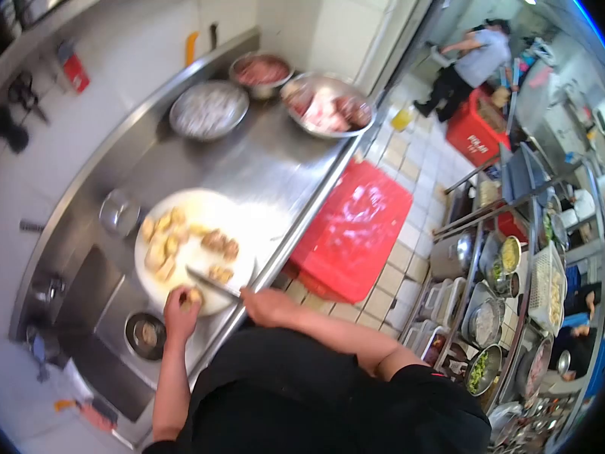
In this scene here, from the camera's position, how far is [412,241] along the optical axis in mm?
1728

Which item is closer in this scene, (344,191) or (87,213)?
(87,213)

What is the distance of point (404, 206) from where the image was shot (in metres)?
1.164

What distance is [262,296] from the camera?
47.7cm

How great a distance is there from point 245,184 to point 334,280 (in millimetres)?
527

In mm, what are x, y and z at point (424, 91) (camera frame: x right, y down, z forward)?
(1472, -1565, 2139)

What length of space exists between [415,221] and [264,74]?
155.1 cm

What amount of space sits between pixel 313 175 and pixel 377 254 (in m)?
0.483

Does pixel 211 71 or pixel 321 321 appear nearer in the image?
pixel 321 321

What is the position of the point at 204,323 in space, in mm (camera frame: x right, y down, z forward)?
(-312, 318, 664)

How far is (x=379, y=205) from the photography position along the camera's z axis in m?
1.134

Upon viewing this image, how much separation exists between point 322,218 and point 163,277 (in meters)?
0.726

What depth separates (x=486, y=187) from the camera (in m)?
1.423

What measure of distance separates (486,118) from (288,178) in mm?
2358

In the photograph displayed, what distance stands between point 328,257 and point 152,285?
2.318 feet

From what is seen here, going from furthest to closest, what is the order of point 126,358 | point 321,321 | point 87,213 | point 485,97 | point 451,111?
point 451,111 → point 485,97 → point 126,358 → point 87,213 → point 321,321

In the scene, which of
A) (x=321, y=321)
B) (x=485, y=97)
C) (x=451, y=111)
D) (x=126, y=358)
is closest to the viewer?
(x=321, y=321)

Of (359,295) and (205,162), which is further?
(359,295)

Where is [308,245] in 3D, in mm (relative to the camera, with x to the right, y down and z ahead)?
(27, 81, 1022)

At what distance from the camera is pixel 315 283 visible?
1043mm

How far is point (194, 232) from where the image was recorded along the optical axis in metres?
0.606

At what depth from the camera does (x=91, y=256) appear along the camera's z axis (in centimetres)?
61.4

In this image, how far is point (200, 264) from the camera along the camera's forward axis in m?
0.591
